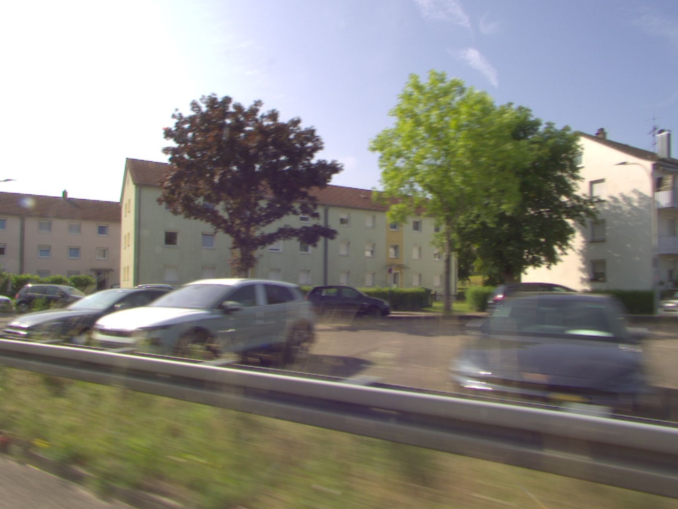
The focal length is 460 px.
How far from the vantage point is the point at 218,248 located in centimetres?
3623

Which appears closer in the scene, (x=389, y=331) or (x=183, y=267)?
(x=389, y=331)

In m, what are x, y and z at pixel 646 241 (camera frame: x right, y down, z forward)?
(19.64, -0.76, 30.79)

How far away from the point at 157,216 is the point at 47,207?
82.3 ft

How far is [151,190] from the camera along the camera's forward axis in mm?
33769

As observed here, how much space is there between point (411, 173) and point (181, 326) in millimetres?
12284

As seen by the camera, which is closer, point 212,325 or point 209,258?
point 212,325

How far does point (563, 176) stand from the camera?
31.7 m

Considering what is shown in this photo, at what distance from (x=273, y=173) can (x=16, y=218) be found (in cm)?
4315

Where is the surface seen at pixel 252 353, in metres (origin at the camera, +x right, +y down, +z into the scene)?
(-1.51, 1.65, 7.90)

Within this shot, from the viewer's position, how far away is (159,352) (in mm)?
6436

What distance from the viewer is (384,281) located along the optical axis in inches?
1757

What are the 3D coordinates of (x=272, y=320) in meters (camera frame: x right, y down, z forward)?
(-1.24, 1.16, 8.44)

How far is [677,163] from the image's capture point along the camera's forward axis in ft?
122

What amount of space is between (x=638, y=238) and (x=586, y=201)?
17.6 ft

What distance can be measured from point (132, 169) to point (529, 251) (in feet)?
95.5

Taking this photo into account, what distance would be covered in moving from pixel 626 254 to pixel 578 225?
3.93 metres

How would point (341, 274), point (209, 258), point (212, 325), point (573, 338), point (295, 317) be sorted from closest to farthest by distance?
point (573, 338) → point (212, 325) → point (295, 317) → point (209, 258) → point (341, 274)

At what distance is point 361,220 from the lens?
43598 millimetres

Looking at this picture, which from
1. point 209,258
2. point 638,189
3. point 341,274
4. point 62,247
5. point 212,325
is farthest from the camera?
point 62,247

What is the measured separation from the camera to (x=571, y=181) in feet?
105

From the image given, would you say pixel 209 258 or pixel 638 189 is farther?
pixel 209 258

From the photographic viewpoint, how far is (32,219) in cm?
4783
